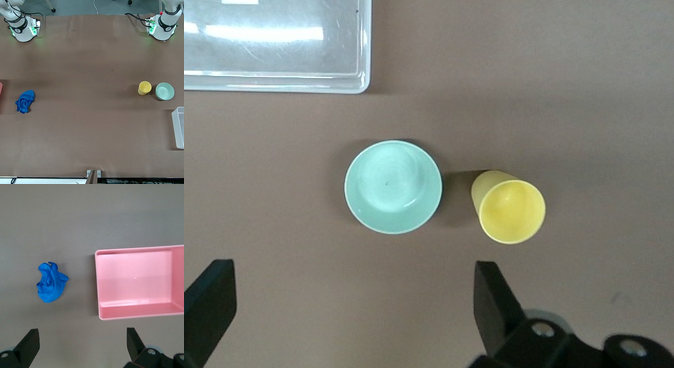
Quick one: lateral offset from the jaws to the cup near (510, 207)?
Right 17.9 centimetres.
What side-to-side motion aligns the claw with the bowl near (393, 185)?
Right 2.7 centimetres.
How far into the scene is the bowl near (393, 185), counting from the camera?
Roughly 55.0 centimetres.
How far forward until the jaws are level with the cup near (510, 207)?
Roughly 36.4 centimetres.
